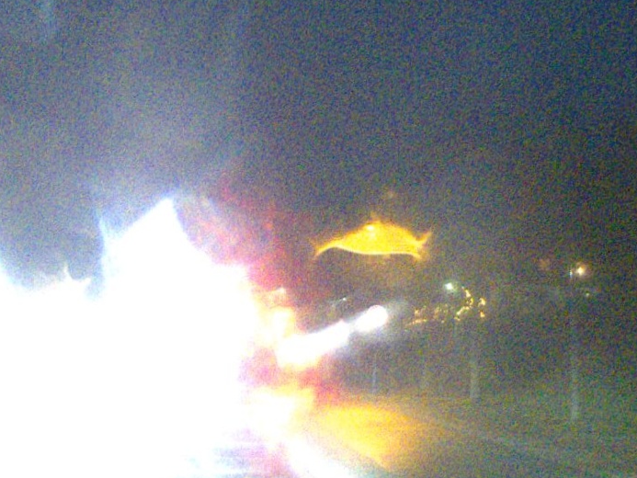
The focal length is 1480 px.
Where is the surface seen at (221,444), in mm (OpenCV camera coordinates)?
(-848, 1703, 12820)

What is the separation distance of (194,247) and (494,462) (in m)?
7.79

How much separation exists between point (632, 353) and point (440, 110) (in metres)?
9.90

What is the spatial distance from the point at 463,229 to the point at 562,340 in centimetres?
1291

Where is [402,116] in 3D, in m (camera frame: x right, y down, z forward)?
(2.49, -3.48, 45.11)

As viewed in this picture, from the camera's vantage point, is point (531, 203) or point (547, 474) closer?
point (547, 474)

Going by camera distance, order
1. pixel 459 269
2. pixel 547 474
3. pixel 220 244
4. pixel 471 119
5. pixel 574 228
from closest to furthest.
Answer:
pixel 220 244
pixel 547 474
pixel 574 228
pixel 471 119
pixel 459 269

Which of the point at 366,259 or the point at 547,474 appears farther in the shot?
the point at 366,259

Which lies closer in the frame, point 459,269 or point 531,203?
point 531,203

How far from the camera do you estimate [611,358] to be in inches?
1514

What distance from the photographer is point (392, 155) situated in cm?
4524

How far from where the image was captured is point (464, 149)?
42.2 meters

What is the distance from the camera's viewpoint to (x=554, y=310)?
30536 mm

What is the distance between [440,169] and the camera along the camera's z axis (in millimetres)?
43404

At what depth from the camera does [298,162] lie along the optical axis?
148 ft

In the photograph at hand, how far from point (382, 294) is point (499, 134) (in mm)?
5934

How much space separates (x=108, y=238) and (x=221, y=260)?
1.00 m

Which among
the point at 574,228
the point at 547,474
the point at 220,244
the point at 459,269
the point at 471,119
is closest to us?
the point at 220,244

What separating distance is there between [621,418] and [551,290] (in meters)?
2.90

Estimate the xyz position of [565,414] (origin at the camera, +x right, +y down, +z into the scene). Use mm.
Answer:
(5682, 3849, 34446)

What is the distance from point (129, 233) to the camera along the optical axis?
1287 centimetres

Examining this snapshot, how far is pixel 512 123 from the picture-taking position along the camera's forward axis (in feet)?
142

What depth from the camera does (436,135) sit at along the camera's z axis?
141ft
